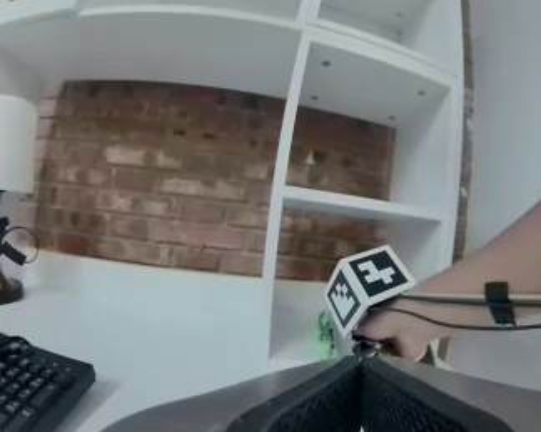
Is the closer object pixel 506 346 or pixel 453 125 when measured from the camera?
pixel 453 125

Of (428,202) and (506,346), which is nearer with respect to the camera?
(428,202)

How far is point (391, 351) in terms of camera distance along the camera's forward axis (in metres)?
0.237

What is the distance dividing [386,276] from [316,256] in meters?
0.398

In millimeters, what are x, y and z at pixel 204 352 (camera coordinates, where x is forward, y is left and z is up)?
(548, 164, -306)

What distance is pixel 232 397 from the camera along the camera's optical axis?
0.074 metres

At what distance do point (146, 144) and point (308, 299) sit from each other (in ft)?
1.812

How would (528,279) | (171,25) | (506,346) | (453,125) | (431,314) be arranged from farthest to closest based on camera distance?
(506,346) > (171,25) > (453,125) > (431,314) > (528,279)

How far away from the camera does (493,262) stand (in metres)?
0.147

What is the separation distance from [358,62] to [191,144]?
1.446 feet

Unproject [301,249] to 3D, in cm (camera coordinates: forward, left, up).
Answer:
(63.1, -7.5, -8.4)

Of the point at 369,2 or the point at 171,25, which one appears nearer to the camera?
the point at 171,25

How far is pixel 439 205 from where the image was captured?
0.346m

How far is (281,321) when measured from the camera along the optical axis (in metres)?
0.478

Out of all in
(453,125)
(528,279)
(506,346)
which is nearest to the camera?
(528,279)

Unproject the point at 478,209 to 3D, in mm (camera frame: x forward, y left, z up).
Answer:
(598, -627, 31)

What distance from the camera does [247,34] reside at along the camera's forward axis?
14.83 inches

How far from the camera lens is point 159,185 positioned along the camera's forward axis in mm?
643

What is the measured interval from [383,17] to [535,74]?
1.536ft

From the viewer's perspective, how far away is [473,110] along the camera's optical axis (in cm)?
64.4

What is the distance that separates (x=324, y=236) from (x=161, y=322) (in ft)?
1.440

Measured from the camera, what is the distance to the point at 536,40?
378 mm

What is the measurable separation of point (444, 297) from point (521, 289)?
0.068 meters
